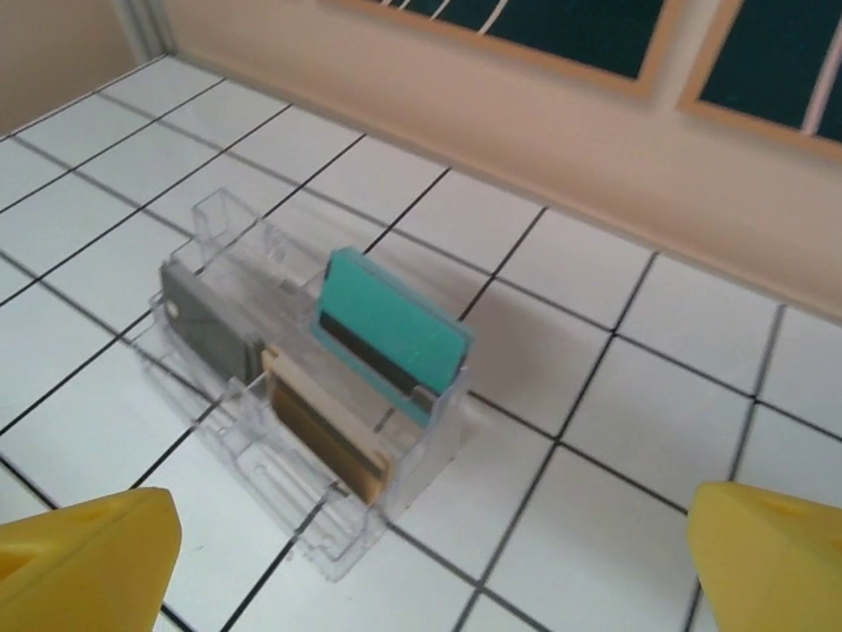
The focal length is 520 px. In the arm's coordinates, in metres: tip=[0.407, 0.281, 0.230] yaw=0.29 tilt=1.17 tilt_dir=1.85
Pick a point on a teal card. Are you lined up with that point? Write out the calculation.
Teal card: pixel (395, 335)
Going straight down, the gripper lands: below the picture
Gap right in the picture ~ -0.013 m
Gap up in the picture ~ 0.124 m
Picture right, in the arm's axes = (cos(yaw), sin(yaw)) = (cos(0.29), sin(0.29)) = (0.958, 0.286)
Picture up, in the arm's axes = (-sin(yaw), cos(yaw)) = (-0.286, 0.958)
Move = gap right * picture right + gap up * picture up = -0.013 * (0.958, 0.286) + 0.124 * (-0.286, 0.958) = (-0.048, 0.115) m
New position = tip + move = (0.407, 0.281) + (-0.048, 0.115) = (0.359, 0.396) m
Distance to move = sqrt((-0.048)**2 + 0.115**2) = 0.125 m
Lined up (within 0.02 m)? 0.125 >= 0.02, so no
